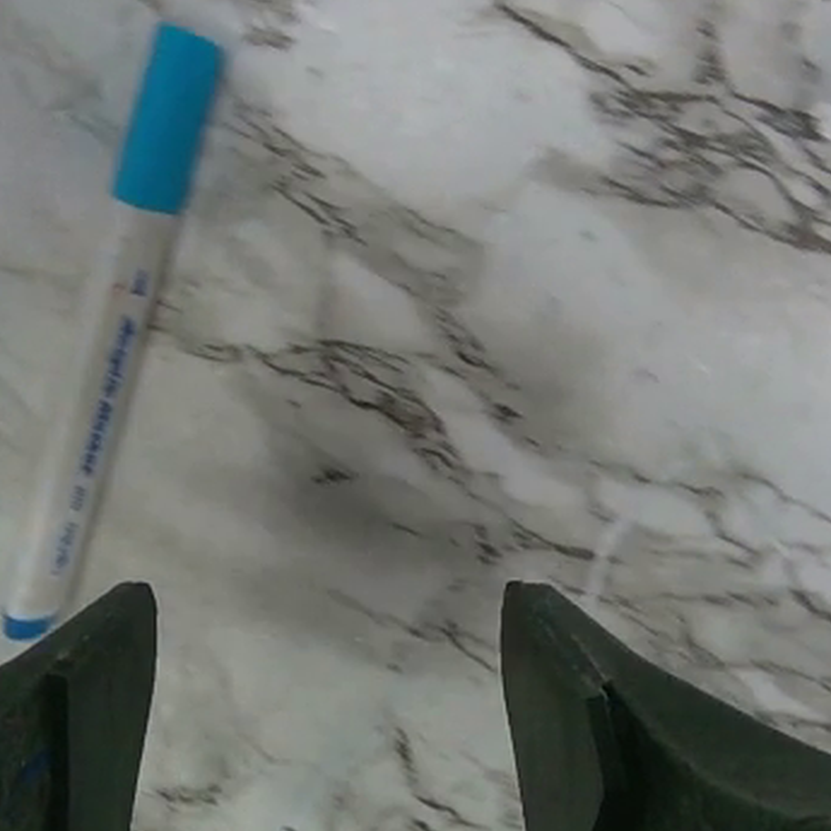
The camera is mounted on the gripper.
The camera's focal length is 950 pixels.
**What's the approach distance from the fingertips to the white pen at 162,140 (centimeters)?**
7

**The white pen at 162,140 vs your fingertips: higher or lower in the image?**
higher

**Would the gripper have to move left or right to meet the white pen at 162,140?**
left

